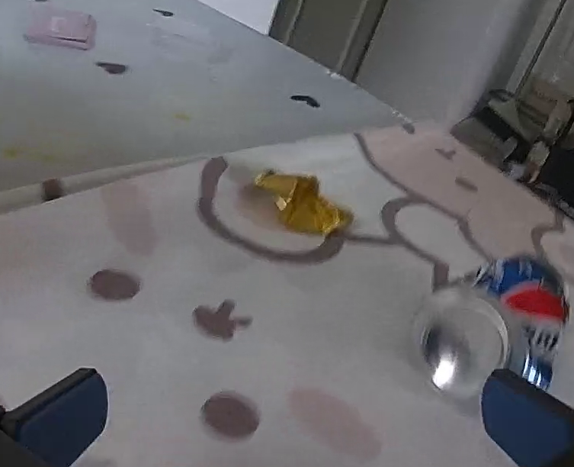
[INFO] distance from camera to the spot at pixel x=165, y=117 (centimetres): 45.0
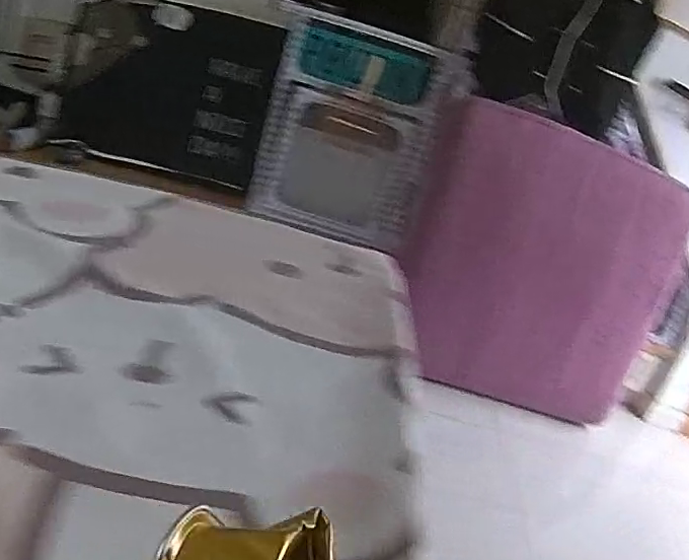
[INFO] distance from camera to the spot at pixel x=177, y=354 (centimetres): 40.9
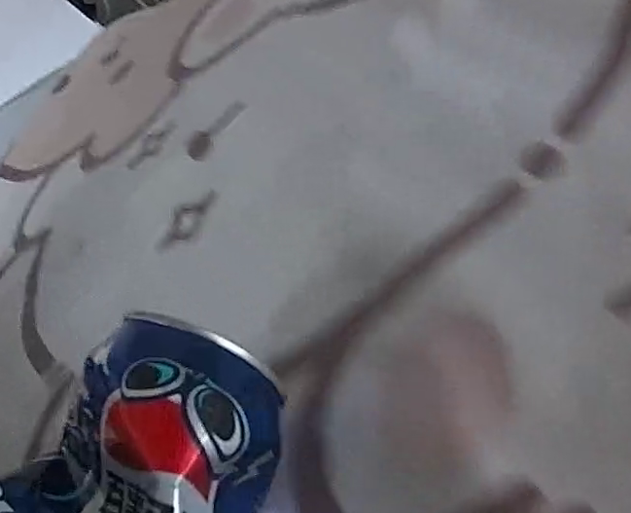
[INFO] distance from camera to the spot at pixel x=588, y=298 (centimetres): 17.6
